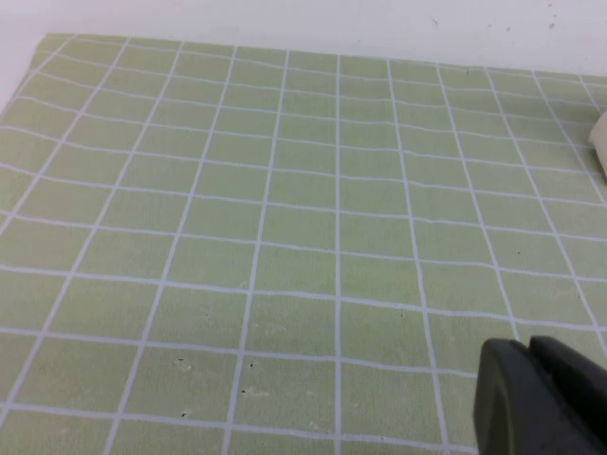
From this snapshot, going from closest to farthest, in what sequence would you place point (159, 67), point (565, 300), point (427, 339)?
point (427, 339), point (565, 300), point (159, 67)

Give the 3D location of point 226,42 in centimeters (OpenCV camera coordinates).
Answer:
(-7.5, -19.7, 58.8)

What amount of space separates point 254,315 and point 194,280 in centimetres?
4.4

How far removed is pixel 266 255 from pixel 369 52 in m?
0.33

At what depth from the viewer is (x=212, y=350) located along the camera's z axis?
301mm

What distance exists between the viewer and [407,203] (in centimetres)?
41.0

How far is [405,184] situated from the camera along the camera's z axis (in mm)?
427

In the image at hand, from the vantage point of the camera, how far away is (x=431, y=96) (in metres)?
0.54

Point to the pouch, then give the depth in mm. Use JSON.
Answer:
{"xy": [600, 137], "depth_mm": 470}

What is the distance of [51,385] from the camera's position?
0.28 m

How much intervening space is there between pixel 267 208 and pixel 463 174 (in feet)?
0.52

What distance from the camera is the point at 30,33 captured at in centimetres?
56.6

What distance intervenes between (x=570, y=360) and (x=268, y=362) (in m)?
0.21

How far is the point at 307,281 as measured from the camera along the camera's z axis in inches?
13.55

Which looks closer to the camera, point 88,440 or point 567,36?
point 88,440

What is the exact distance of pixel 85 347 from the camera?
0.30 metres

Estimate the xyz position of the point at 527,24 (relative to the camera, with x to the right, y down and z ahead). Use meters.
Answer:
(0.227, -0.211, 0.576)
